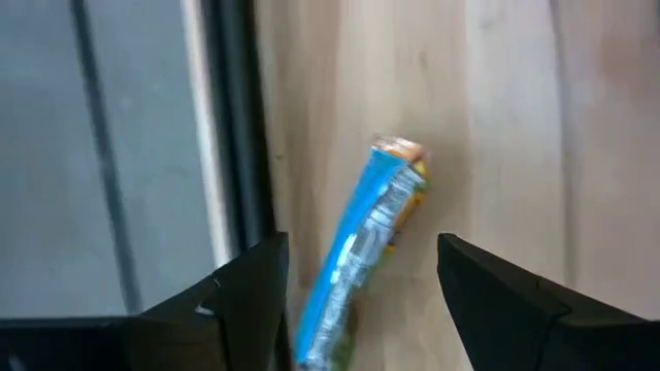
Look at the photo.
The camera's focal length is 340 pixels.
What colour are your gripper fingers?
Black
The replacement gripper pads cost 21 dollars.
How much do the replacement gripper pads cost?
21 dollars
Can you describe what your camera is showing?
A long, narrow wrapped item with a blue and silvery surface lies on a pale wood-look surface, with two black gripper fingers at the bottom of the view and a grey area on the left.
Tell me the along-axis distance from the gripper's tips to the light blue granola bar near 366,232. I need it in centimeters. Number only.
2.9
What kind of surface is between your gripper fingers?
A light wood-look surface
